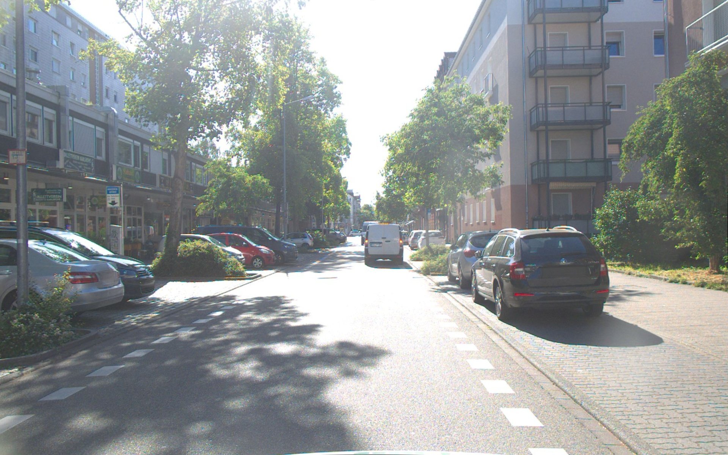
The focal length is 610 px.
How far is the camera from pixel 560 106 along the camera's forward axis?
31.9m

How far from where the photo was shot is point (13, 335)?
26.6ft

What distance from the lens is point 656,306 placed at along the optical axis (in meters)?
11.1

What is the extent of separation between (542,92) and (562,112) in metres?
2.31

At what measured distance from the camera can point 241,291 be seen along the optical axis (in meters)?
17.5

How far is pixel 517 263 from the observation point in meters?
9.84

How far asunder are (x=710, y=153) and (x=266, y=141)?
34.8 m

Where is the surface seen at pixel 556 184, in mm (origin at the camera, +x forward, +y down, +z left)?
(32591, -1989, -9900)

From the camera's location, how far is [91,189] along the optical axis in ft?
91.6

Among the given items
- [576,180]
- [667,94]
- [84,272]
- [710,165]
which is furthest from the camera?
[576,180]

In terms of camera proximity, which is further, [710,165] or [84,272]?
[710,165]

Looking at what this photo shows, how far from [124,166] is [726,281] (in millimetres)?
29558

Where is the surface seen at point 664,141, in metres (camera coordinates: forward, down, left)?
(16.75, -2.15, -8.04)

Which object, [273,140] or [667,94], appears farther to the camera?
[273,140]

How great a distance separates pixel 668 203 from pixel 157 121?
52.2 ft

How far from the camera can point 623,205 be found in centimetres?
2102

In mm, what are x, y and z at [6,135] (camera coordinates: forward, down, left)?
(23043, -3161, 13675)

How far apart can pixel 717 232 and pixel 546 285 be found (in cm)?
818

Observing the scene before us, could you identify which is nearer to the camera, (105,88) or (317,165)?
(317,165)

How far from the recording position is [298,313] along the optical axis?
11.8 metres

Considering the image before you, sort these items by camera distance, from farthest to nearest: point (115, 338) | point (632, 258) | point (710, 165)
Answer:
point (632, 258) > point (710, 165) > point (115, 338)

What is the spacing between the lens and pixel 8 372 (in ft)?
24.6

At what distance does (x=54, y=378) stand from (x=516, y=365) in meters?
5.37
